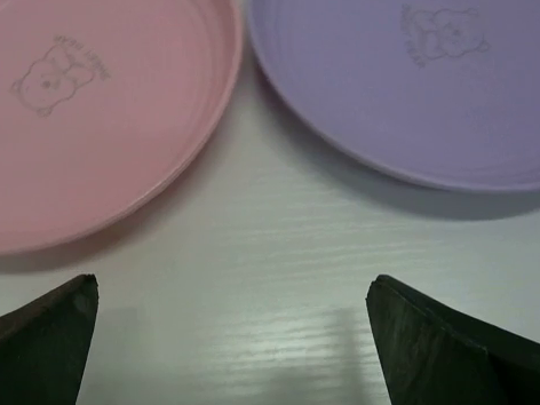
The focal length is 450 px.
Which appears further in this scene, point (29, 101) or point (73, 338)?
point (29, 101)

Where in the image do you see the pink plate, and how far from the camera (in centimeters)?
(38, 90), 22.4 centimeters

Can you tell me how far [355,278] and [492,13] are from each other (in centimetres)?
15.8

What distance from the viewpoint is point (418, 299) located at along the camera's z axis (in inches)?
4.74

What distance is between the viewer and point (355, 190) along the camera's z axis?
20.1 centimetres

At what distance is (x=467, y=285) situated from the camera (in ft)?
0.60

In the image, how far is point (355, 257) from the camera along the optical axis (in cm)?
18.9

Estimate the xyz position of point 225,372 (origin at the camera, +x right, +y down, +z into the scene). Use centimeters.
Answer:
(-1.7, 6.6, 17.1)

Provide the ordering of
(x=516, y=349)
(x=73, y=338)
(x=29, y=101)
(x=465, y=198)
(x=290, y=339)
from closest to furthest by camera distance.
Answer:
(x=516, y=349) → (x=73, y=338) → (x=290, y=339) → (x=465, y=198) → (x=29, y=101)

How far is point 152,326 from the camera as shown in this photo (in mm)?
178

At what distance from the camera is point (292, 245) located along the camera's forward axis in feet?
0.63

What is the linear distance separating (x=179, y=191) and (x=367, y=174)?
0.278 feet

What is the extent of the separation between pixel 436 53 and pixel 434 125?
0.137 ft

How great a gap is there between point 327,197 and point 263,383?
0.08 m

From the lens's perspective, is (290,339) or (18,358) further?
(290,339)

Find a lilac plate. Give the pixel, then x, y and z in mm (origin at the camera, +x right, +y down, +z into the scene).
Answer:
(438, 56), at (82, -71, 228)

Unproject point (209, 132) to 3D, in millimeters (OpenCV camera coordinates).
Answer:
(-25, -29, 188)

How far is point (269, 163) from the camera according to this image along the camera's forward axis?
20.7cm

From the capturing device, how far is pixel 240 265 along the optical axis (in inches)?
7.39
